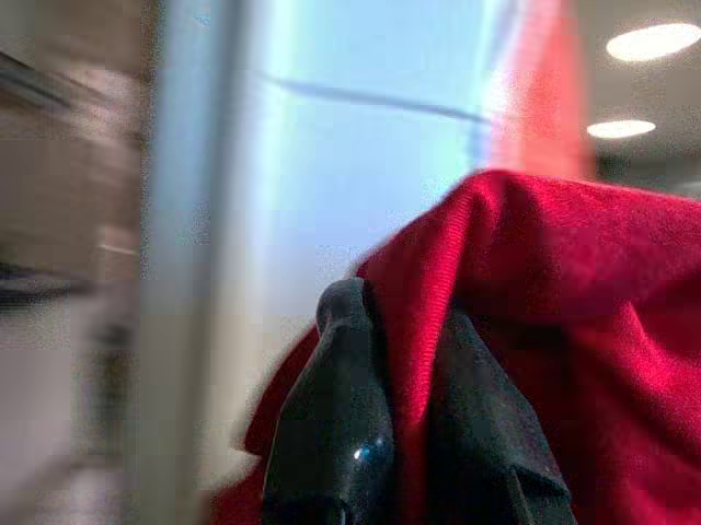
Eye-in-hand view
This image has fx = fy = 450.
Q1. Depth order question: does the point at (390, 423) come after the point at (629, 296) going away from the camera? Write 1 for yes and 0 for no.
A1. 0

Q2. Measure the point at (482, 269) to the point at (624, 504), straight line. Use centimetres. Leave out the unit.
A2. 4.7

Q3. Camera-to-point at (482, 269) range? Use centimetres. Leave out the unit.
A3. 7.7

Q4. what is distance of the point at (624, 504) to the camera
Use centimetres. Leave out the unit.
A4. 7.7

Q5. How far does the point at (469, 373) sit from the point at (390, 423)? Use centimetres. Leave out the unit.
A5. 1.4

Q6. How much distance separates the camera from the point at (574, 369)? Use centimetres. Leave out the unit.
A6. 8.2

